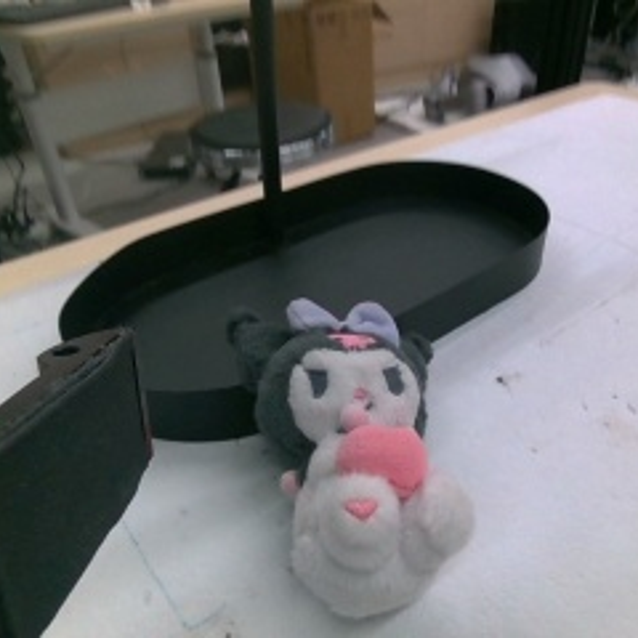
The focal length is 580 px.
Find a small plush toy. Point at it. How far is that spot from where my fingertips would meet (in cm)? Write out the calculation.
Where the fingertips would meet: pixel (413, 357), depth ≈ 11.4 cm
Small plush toy: pixel (333, 376), depth ≈ 19.9 cm
Ahead = object depth − fingertip depth = 19.9 − 11.4 = 8.5 cm
Right of the fingertips ≈ -2.0 cm
Down from the fingertips ≈ 1.2 cm
Total distance = √(ahead² + right² + down²) = √(8.5² + (-2.0)² + 1.2²) = 8.8 cm
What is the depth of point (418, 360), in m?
0.255
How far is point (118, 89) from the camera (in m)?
1.702
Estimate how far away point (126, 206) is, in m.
1.863
